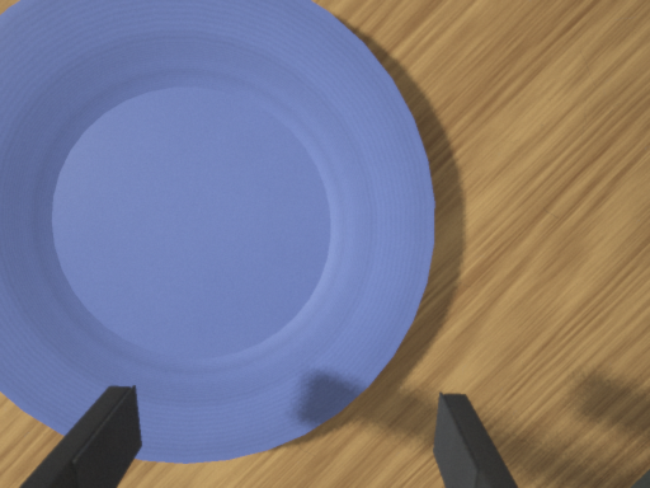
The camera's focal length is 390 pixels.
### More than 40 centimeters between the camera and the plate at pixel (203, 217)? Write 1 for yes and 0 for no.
0

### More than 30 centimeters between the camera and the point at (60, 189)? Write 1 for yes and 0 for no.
0

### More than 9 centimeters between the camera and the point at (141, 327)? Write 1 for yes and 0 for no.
1

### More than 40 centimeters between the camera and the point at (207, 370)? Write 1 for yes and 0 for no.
0

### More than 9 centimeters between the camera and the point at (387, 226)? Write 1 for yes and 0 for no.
1

